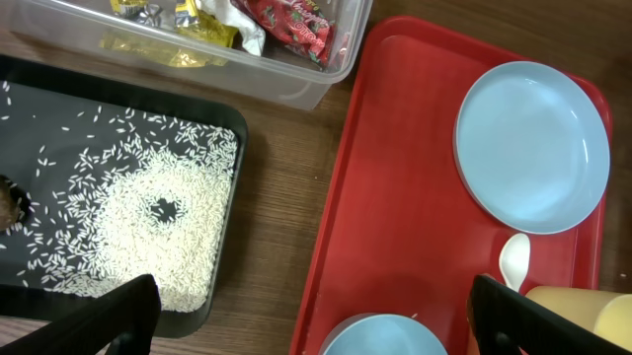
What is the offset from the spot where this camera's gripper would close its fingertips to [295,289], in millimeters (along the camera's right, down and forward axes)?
(-18, 69, 200)

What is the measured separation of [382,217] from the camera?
1.036 ft

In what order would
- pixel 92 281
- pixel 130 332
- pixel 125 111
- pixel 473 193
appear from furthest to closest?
pixel 473 193 → pixel 125 111 → pixel 92 281 → pixel 130 332

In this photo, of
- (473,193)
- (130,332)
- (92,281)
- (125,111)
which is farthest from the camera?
(473,193)

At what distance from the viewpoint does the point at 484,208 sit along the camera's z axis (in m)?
0.33

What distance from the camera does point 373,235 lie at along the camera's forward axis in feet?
1.02

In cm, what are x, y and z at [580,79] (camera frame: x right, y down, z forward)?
(30.3, -11.4, 36.4)

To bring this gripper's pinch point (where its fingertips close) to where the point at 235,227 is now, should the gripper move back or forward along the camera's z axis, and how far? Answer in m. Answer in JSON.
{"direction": "forward", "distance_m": 0.199}

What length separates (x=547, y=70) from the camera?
350mm

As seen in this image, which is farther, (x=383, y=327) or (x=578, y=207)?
(x=578, y=207)

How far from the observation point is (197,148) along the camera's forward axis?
29.3cm

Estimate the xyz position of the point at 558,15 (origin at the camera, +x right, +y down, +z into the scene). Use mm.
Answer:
(299, -202, 391)

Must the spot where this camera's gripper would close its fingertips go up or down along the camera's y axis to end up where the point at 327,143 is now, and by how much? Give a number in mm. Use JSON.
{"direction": "up", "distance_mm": 69}

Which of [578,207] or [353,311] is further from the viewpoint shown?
[578,207]

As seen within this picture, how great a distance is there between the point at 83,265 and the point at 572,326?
1.050ft

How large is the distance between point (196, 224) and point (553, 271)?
37.0 centimetres

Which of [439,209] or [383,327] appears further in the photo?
[439,209]

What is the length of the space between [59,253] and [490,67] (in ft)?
1.52

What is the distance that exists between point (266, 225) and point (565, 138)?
349 millimetres

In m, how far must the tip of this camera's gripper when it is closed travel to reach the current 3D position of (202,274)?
0.21

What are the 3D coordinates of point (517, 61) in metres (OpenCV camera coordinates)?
(0.220, -0.128, 0.345)

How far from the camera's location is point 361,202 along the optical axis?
1.031 ft

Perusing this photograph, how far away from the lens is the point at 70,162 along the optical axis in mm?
273

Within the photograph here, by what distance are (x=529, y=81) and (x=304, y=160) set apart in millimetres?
273

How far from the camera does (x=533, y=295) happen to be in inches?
12.46

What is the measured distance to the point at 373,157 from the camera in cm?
32.3

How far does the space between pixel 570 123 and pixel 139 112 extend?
1.498 feet
